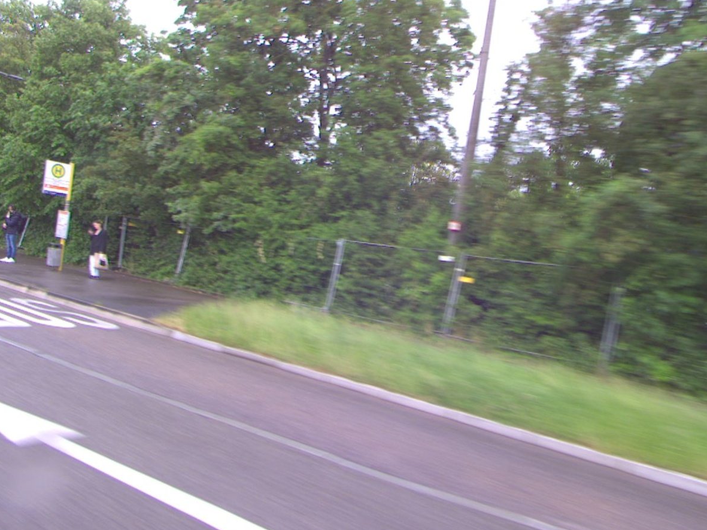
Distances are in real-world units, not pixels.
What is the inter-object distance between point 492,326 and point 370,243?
4366 millimetres

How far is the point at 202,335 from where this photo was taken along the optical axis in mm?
10252

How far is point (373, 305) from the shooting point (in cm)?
1464

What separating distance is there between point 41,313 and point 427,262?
27.0ft

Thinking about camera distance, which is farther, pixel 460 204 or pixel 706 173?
pixel 460 204

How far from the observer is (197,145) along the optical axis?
17.5 metres

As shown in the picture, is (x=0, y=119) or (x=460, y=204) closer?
(x=460, y=204)

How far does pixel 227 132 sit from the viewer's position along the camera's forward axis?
679 inches

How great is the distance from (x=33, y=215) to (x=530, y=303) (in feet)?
66.1

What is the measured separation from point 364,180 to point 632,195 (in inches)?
328

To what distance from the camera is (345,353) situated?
28.7 feet

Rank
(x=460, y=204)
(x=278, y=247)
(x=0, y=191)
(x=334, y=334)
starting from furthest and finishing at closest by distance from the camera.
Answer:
(x=0, y=191) > (x=278, y=247) > (x=460, y=204) > (x=334, y=334)

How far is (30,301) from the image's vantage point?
13.2m

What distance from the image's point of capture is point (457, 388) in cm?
724

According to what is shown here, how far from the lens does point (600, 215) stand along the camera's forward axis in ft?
34.3

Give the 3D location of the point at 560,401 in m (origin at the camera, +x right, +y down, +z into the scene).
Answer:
(2.48, 1.57, 6.93)

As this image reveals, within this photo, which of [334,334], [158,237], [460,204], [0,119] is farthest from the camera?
[0,119]

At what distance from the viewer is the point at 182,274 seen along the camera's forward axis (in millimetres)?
20086

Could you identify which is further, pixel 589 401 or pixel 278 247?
pixel 278 247

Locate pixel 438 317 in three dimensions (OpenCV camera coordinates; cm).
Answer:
(193, 114, 1328)

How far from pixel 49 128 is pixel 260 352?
1883 cm

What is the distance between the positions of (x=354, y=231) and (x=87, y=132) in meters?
13.5

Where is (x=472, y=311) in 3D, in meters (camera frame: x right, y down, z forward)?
(2.63, 1.00, 12.88)
